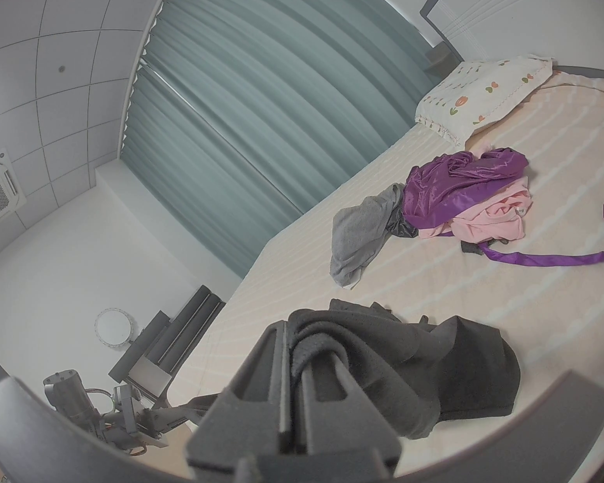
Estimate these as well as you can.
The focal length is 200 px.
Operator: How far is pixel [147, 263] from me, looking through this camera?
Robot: About 7.9 feet.
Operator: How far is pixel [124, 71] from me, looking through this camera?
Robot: About 4.0 feet.
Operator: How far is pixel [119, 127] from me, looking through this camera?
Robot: About 5.9 feet.
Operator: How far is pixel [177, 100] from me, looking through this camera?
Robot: About 4.9 feet.
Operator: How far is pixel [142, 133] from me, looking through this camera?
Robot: About 6.1 feet.
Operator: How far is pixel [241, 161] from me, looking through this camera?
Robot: About 5.8 feet.
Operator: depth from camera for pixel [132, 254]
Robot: 7.5 feet, roughly.
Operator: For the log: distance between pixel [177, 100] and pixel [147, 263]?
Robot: Close to 7.2 feet.
